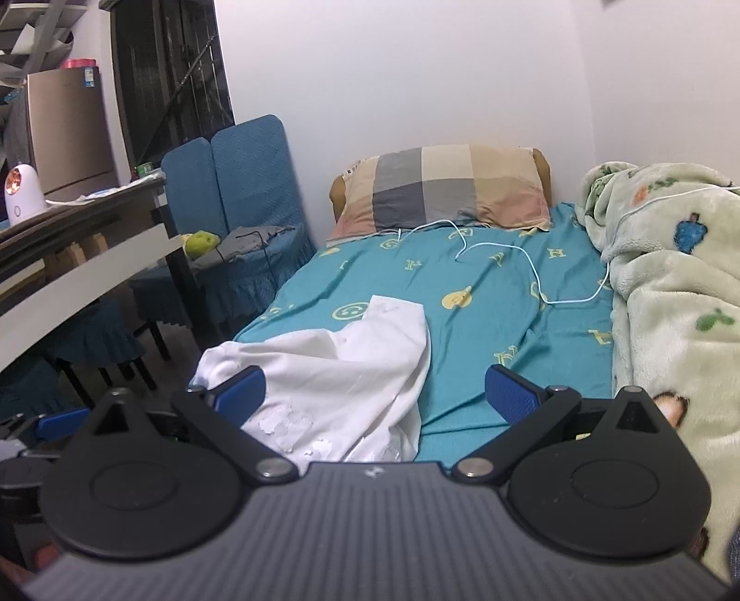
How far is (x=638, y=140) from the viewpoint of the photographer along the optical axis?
2.624 ft

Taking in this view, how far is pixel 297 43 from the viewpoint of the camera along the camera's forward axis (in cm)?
117.9

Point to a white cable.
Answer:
(531,264)

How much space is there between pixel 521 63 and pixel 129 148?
217.2cm

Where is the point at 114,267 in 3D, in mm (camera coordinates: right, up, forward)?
(-624, 48, 644)

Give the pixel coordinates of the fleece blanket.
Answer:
(675,296)

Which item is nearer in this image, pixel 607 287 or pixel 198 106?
pixel 607 287

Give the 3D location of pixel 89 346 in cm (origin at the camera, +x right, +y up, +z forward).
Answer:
(-102.2, -21.3, 89.4)

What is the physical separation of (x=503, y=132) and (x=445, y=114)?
0.24m

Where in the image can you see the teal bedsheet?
(509,324)

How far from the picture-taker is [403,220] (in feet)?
3.51

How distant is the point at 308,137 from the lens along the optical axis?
4.472 feet

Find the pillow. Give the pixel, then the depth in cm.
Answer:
(444, 190), 106.7 cm

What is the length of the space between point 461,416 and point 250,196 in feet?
4.49

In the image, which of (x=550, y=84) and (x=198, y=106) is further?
(x=198, y=106)

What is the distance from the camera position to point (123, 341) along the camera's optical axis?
3.449 ft

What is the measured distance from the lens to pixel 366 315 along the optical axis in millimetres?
604

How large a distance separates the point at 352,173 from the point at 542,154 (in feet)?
2.48

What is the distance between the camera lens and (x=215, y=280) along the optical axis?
116.2cm

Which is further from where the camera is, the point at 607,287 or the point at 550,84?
the point at 550,84

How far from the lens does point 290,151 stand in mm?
1405
